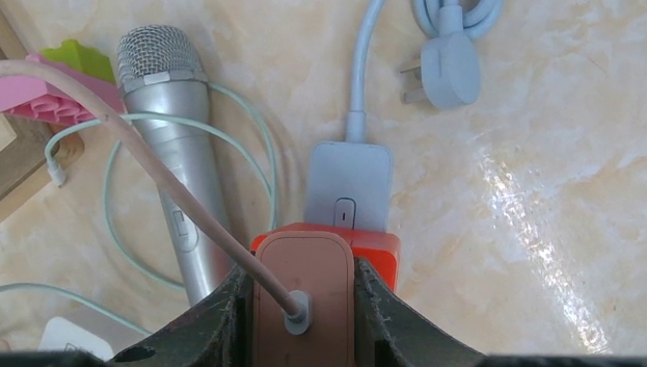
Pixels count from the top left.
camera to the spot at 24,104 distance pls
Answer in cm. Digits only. 24.4
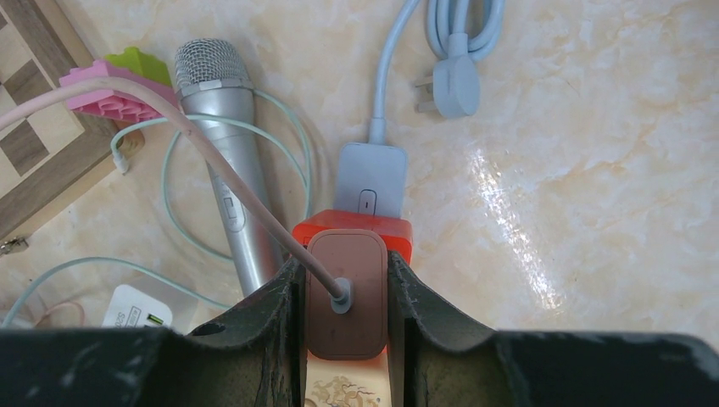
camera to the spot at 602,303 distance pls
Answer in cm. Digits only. 24.9
